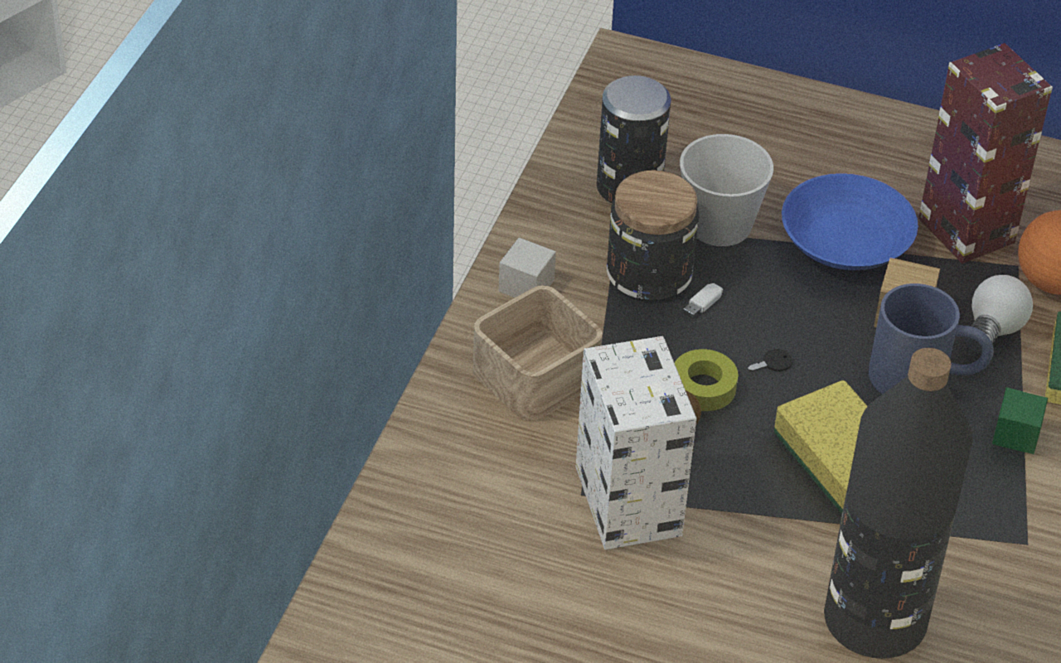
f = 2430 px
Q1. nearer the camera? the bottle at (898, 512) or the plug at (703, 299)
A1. the bottle

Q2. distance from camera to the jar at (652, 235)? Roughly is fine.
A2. 7 ft

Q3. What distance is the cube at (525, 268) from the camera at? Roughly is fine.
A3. 7 ft

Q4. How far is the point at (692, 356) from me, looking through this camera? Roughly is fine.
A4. 7 ft

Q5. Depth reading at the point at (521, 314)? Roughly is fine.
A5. 7 ft

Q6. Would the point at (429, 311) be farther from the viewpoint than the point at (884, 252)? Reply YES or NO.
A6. YES

